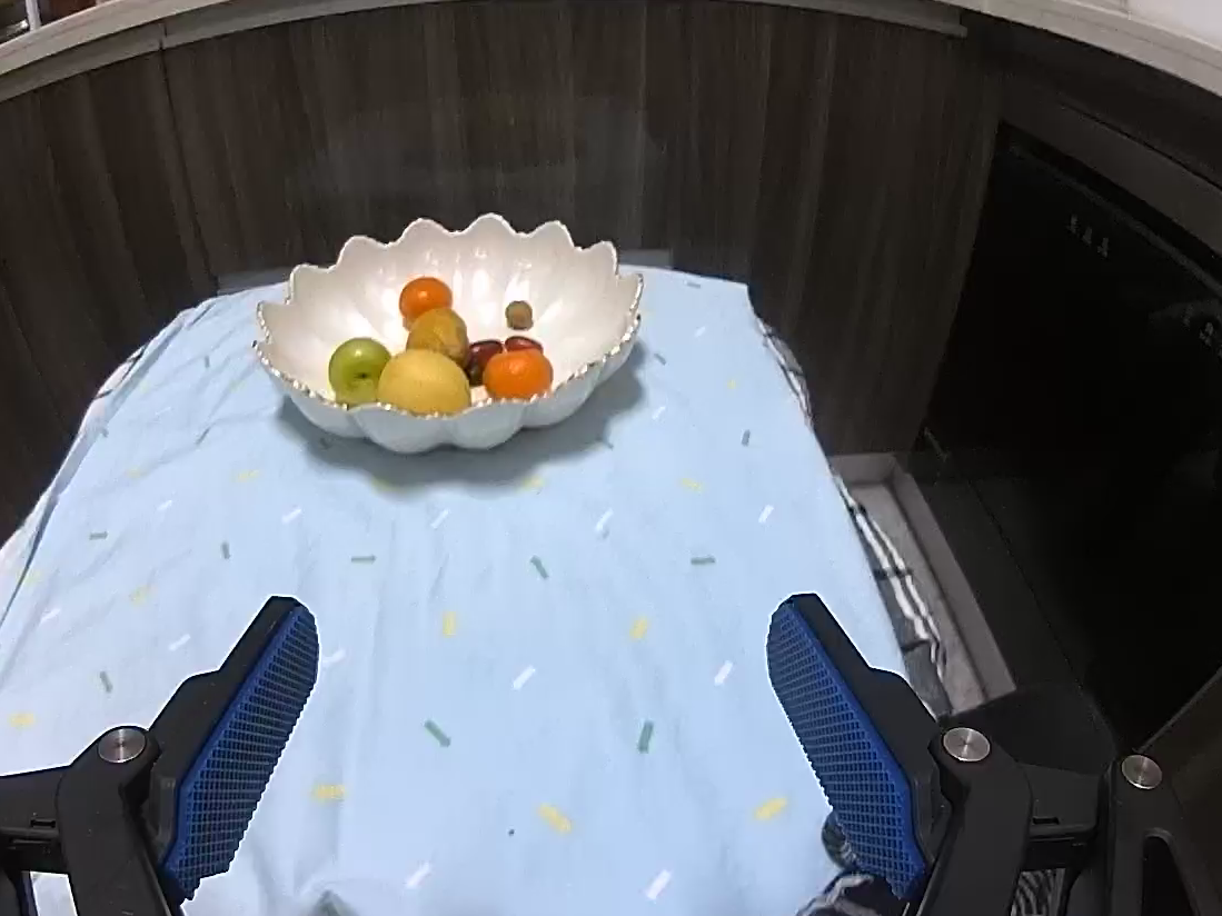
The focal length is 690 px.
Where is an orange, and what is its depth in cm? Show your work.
Location: (516, 376)
Endpoints: (484, 374), (553, 374)
Span in pixels = 553 - 484 = 69 px
Actual span ~ 4.5 cm
Depth = focal length * actual span / span in pixels = 690 * 4.5 / 69 = 45.0 cm
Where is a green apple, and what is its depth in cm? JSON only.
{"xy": [355, 366], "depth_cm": 45.3}
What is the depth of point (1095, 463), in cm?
53.9
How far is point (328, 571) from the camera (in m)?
0.36
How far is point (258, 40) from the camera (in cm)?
62.2
